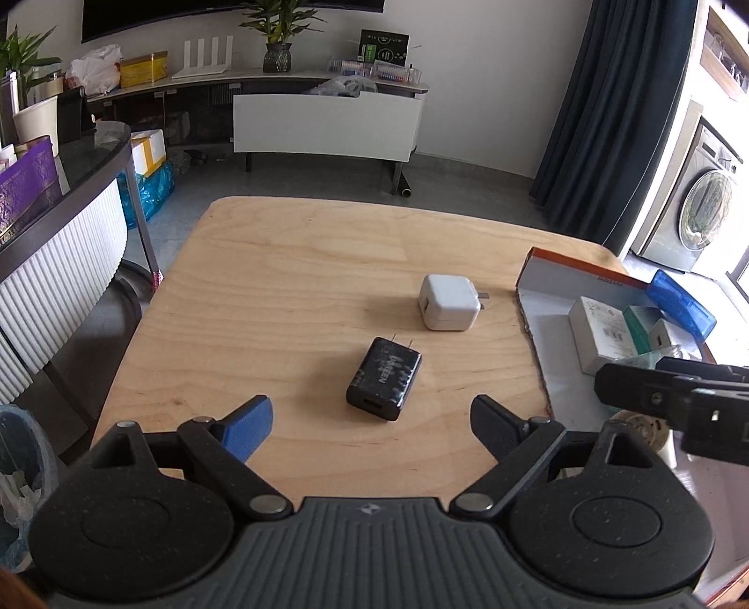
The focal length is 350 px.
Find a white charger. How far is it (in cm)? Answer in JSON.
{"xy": [450, 303], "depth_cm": 22.4}
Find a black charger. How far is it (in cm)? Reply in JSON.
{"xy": [385, 378], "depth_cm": 18.4}
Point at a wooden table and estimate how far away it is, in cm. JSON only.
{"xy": [290, 291], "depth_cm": 24.6}
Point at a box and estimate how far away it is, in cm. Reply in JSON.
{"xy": [581, 274], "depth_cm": 26.8}
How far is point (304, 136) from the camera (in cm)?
87.6
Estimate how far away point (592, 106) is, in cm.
86.7
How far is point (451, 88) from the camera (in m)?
1.088
